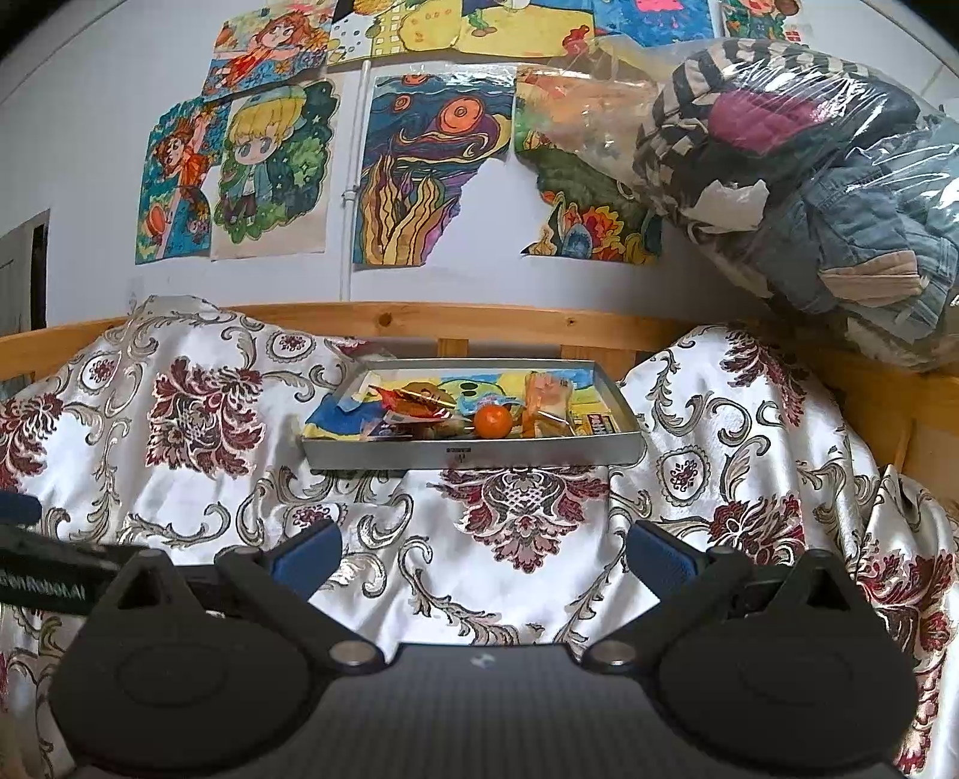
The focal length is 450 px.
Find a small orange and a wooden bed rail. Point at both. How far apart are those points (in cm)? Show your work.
Small orange: pixel (494, 420), depth ≈ 42.1 cm
Wooden bed rail: pixel (861, 385), depth ≈ 41.3 cm
Gap across the image ≈ 47.2 cm
Depth gap = 42.1 − 41.3 = 0.8 cm
Total distance = √(gap across the image² + depth gap²) = √(47.2² + 0.8²) = 47.2 cm
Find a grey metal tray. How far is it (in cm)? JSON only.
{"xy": [617, 447], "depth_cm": 42.9}
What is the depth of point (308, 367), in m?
0.547
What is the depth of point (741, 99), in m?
0.336
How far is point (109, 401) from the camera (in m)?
0.379
